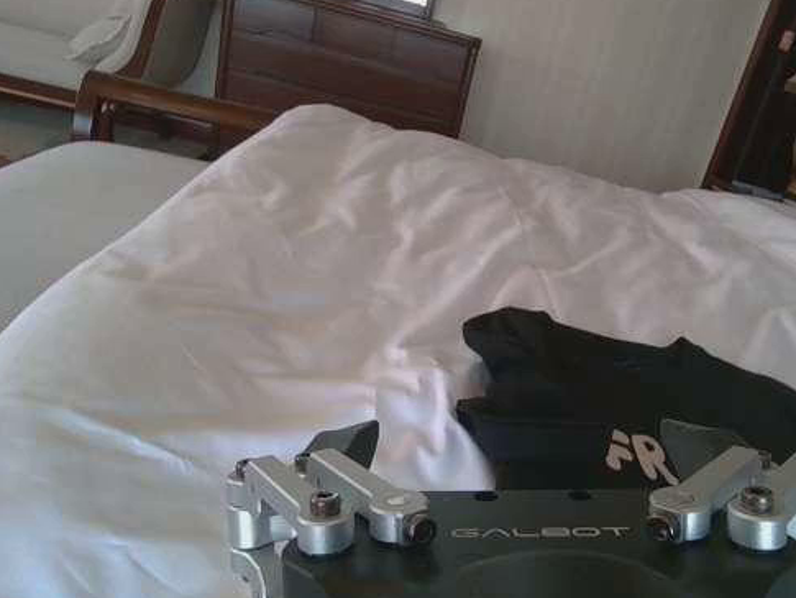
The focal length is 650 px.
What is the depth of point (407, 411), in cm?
48.1
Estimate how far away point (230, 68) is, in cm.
291.8
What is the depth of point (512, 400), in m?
0.49
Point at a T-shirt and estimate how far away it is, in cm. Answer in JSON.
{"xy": [575, 404], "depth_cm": 53.2}
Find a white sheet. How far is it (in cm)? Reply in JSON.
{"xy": [291, 301], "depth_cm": 62.5}
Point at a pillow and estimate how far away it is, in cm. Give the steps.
Location: (97, 40)
Edge pixels: (72, 58), (128, 18)
Apparent size = √((128 − 72)² + (58 − 18)²) = 69 px
Real size ≈ 29.2 cm
Depth = focal length × real size ÷ apparent size = 650 × 29.2 ÷ 69 = 275.1 cm
